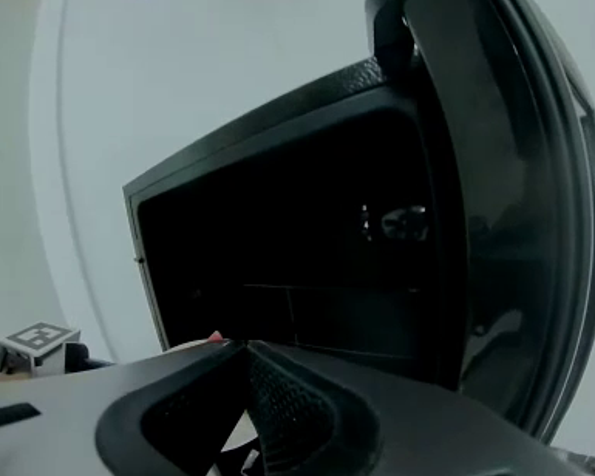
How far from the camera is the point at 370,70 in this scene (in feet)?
0.385

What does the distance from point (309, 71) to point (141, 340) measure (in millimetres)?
1198

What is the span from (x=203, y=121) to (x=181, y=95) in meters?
0.126

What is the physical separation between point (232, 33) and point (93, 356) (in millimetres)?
1327

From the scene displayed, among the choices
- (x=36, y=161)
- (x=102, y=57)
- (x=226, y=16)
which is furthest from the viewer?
(x=226, y=16)

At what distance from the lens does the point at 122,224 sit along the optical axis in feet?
1.875

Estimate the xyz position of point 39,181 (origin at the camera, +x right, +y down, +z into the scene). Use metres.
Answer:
(-0.740, -0.165, 0.413)

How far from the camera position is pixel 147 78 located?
0.593 metres

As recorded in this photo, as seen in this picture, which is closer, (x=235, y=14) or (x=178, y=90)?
(x=178, y=90)

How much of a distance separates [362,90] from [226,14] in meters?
1.135

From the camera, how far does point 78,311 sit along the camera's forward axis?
0.482 m

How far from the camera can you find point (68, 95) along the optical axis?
0.446 metres

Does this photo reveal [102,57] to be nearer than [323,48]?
Yes

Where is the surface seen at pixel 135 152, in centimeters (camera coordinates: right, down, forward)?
(-49.6, -27.2, 58.7)

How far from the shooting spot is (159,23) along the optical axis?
597 millimetres

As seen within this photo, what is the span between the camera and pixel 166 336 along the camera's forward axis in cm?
29.6

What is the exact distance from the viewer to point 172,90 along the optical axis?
2.112 ft

